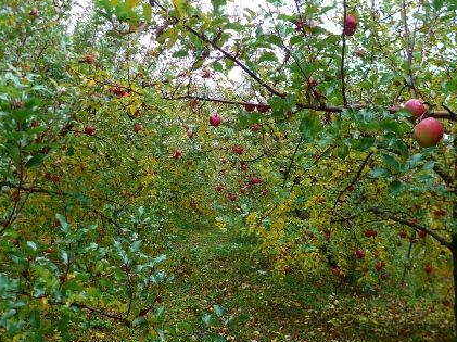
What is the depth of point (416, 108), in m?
2.07
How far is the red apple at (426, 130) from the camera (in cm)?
201.4
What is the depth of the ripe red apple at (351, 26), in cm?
303.5
